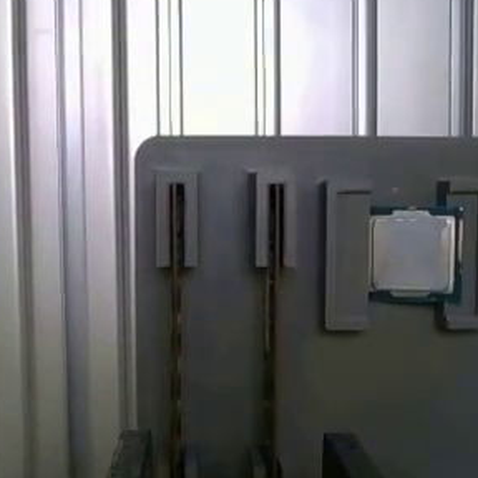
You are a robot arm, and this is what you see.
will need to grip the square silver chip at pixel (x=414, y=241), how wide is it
3.2 cm
